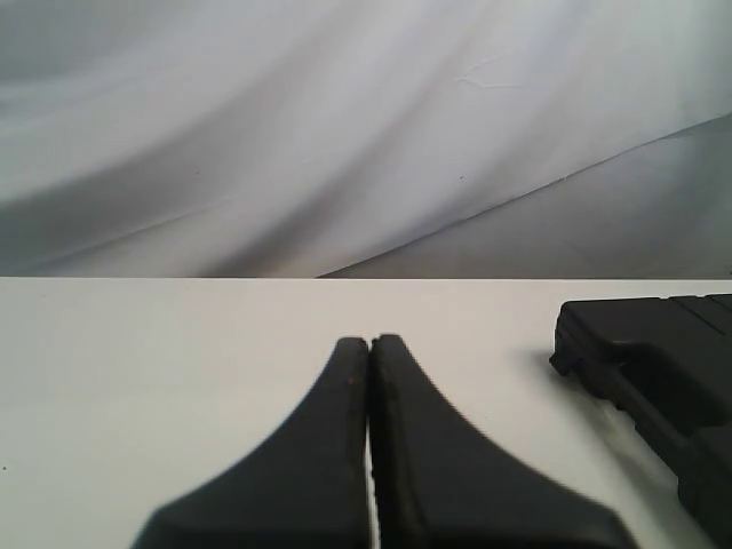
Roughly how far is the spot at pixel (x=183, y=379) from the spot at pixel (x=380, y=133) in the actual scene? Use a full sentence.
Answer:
The estimated distance from the spot at pixel (x=380, y=133) to the spot at pixel (x=183, y=379) is 53.1 centimetres.
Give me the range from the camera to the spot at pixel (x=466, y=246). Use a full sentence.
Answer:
The camera is separated from the spot at pixel (x=466, y=246) by 98.4 centimetres.
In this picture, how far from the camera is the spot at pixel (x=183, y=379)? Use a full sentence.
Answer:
The spot at pixel (x=183, y=379) is at a depth of 51.4 centimetres.
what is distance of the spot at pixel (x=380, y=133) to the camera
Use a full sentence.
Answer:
Relative to the camera, the spot at pixel (x=380, y=133) sits at a depth of 90.5 centimetres.
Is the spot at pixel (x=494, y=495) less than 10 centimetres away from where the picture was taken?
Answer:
Yes.
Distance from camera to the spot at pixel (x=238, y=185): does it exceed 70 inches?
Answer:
No.
